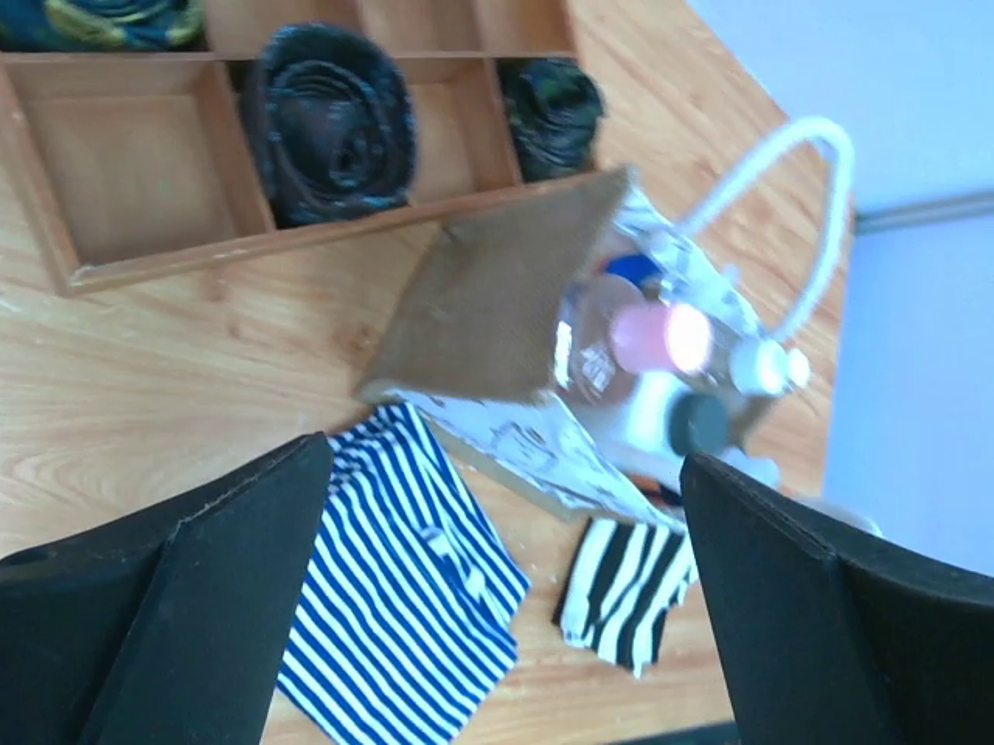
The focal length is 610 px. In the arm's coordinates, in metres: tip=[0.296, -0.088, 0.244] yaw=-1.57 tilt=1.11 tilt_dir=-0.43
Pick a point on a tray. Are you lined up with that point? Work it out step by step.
Tray: pixel (132, 169)
Going straight down, the gripper lands at: (230, 430)
Error right in the picture ≈ -0.056 m
Error up in the picture ≈ 0.128 m
Picture right, in the arm's axes = (cos(yaw), sin(yaw)) = (cos(-1.57), sin(-1.57)) = (0.001, -1.000)
Picture up, in the arm's axes = (-sin(yaw), cos(yaw)) = (1.000, 0.001)
Move = error right * picture right + error up * picture up = -0.056 * (0.001, -1.000) + 0.128 * (1.000, 0.001) = (0.128, 0.056) m
New position = tip + move = (0.296, -0.088) + (0.128, 0.056) = (0.424, -0.032) m
Distance to move = sqrt(0.128^2 + 0.056^2) = 0.140 m
Lined up (within 0.02 m)? 0.140 >= 0.02, so no
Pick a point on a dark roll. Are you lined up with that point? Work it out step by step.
Dark roll: pixel (326, 101)
Going straight down, the gripper lands at: (230, 430)
Error right in the picture ≈ 0.016 m
Error up in the picture ≈ 0.164 m
Picture right, in the arm's axes = (cos(yaw), sin(yaw)) = (cos(-1.57), sin(-1.57)) = (0.001, -1.000)
Picture up, in the arm's axes = (-sin(yaw), cos(yaw)) = (1.000, 0.001)
Move = error right * picture right + error up * picture up = 0.016 * (0.001, -1.000) + 0.164 * (1.000, 0.001) = (0.164, -0.016) m
New position = tip + move = (0.296, -0.088) + (0.164, -0.016) = (0.460, -0.104) m
Distance to move = sqrt(0.164^2 + (-0.016)^2) = 0.165 m
Lined up (within 0.02 m)? 0.165 >= 0.02, so no
